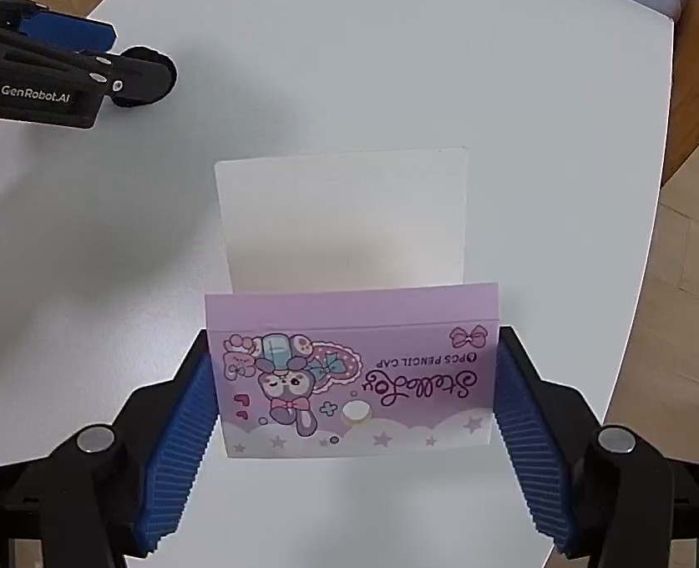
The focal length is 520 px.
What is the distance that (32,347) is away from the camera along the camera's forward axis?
19.8 cm

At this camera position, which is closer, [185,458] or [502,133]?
[185,458]

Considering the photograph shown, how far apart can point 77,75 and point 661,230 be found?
819mm

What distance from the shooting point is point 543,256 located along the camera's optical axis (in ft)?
0.662

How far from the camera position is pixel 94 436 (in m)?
0.078

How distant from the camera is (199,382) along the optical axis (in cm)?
10.2

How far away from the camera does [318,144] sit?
22.4cm

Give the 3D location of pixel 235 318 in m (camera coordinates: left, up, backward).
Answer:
(0.024, -0.008, -0.107)

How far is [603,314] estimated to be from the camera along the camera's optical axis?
7.57 inches

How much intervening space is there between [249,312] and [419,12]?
21.7 centimetres

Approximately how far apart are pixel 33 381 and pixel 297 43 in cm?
21.0

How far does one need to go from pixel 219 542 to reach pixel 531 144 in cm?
21.3

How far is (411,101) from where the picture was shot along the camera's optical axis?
0.752 feet

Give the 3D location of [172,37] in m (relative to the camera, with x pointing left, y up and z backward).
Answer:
(0.101, 0.136, -0.253)

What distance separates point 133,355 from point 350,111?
0.145m

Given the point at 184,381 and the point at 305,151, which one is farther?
the point at 305,151

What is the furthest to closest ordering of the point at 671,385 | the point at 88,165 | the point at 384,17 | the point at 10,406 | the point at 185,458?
1. the point at 671,385
2. the point at 384,17
3. the point at 88,165
4. the point at 10,406
5. the point at 185,458

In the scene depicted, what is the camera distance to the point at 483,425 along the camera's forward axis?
116 millimetres

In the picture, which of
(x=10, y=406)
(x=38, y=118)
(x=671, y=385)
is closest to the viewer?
(x=38, y=118)

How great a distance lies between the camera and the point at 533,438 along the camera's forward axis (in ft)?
0.287

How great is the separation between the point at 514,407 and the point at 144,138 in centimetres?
21.0

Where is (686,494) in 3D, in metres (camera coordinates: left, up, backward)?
(-0.056, -0.038, -0.068)

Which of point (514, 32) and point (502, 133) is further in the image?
point (514, 32)
